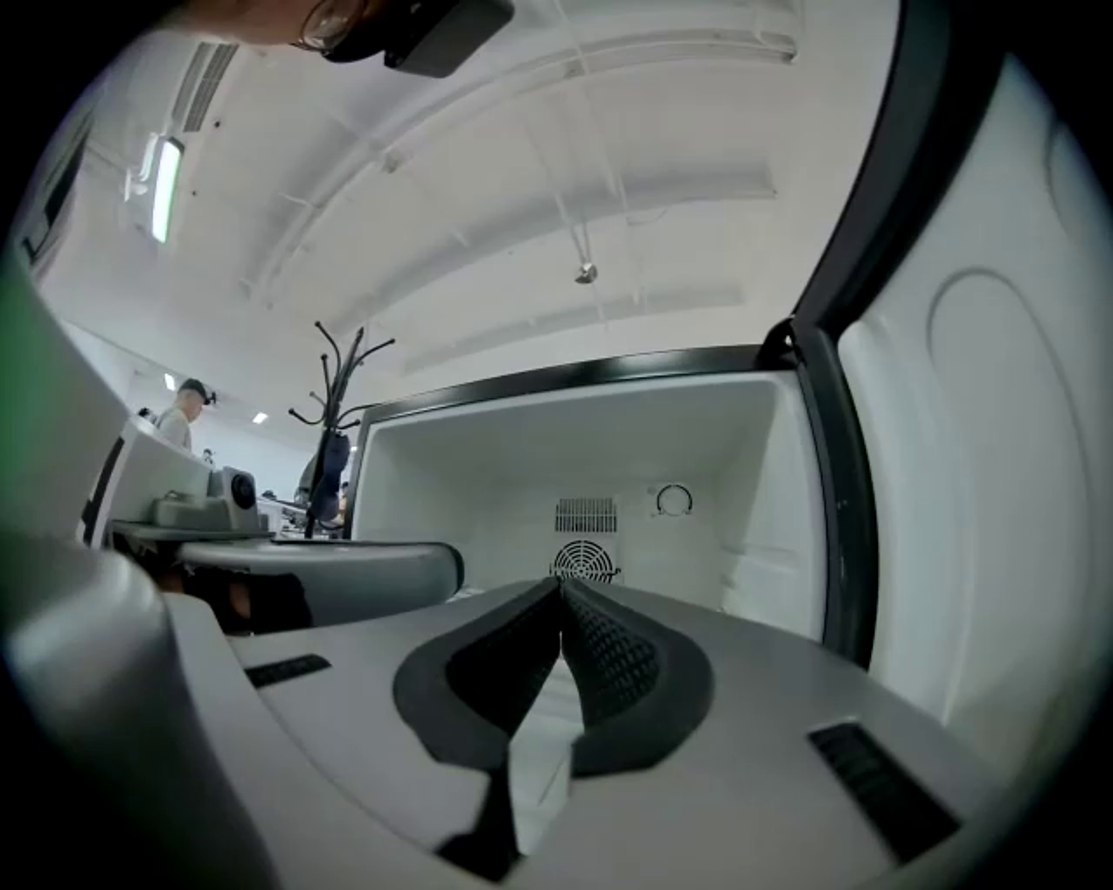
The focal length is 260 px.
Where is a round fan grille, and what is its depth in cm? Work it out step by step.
Location: (586, 558)
Edges: (557, 555), (612, 564)
Span in the image = √((612 − 557)² + (564 − 555)²) = 56 px
True span ≈ 7.5 cm
Depth = focal length × true span ÷ span in the image = 260 × 7.5 ÷ 56 = 34.8 cm
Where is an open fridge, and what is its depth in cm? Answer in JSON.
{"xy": [522, 456], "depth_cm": 29.4}
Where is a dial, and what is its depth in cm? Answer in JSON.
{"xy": [675, 501], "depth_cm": 32.0}
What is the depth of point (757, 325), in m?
2.639
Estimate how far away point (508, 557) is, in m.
0.374
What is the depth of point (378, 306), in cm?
305.2
